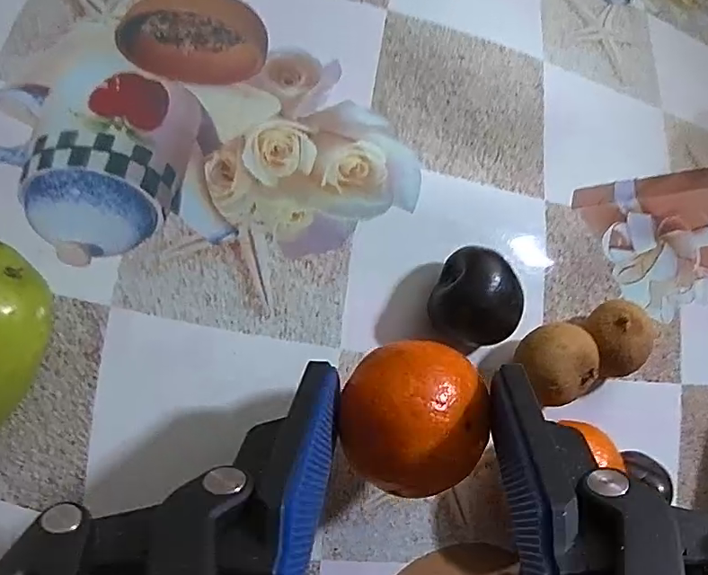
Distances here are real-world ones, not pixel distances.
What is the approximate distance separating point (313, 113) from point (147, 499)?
12.6cm

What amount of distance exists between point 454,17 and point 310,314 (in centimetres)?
12.7

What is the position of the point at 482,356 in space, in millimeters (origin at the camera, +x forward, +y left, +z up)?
(168, -40, -22)

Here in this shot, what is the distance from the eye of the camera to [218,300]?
0.500ft

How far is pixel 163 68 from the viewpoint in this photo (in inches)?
6.35

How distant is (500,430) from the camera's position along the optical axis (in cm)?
10.6

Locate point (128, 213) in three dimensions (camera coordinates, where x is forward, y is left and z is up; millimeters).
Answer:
(150, 66, 20)

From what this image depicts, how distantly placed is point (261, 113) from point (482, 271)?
84mm

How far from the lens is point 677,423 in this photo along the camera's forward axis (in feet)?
0.592

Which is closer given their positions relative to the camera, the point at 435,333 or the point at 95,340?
the point at 95,340

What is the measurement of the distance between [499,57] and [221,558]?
191 mm

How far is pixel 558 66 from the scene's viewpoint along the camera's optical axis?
201 millimetres

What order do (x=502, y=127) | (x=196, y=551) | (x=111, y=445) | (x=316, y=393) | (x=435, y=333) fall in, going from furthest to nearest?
(x=502, y=127) → (x=435, y=333) → (x=111, y=445) → (x=316, y=393) → (x=196, y=551)

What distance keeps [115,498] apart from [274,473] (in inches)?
3.07

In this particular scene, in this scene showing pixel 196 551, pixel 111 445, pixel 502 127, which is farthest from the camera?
pixel 502 127

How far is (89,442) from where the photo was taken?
0.135 m

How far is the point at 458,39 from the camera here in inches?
7.48

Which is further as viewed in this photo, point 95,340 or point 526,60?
point 526,60

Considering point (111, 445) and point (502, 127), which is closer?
point (111, 445)

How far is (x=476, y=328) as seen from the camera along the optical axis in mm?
152

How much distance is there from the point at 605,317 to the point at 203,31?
163 mm

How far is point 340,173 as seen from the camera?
0.552 feet

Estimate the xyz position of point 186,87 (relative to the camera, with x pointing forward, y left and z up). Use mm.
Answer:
(162, 55, 62)
